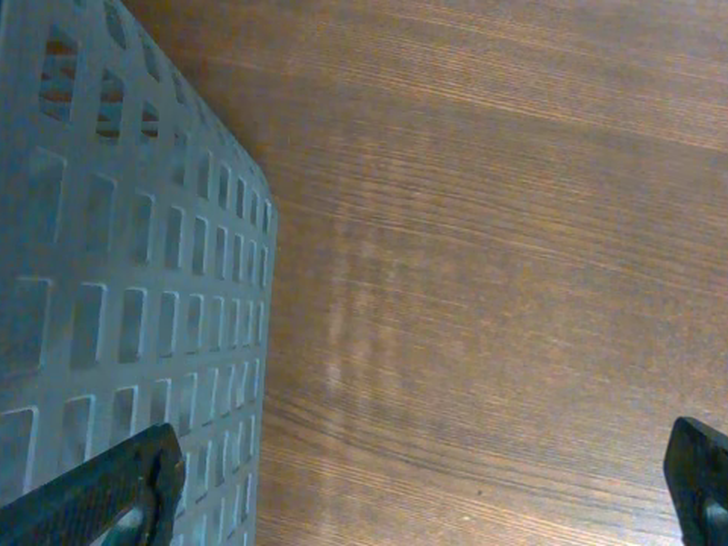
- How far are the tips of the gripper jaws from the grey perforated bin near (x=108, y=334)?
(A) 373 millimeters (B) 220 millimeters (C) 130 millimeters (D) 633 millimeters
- C
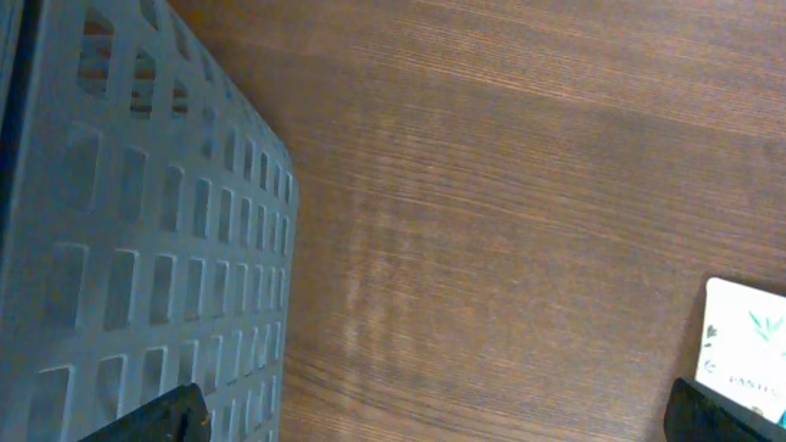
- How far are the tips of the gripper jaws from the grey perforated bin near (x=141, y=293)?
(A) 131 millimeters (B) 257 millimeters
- A
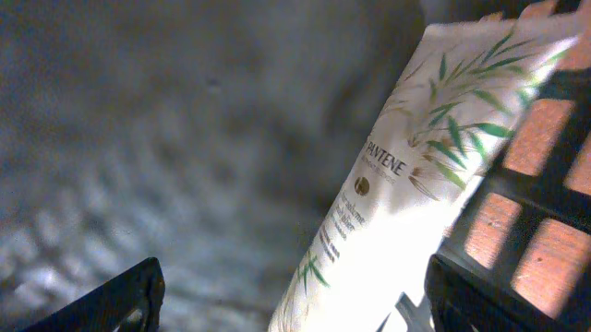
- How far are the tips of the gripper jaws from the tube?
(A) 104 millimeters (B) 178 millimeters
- A
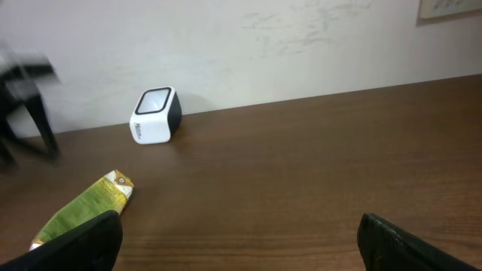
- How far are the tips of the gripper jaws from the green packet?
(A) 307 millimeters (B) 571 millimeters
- A
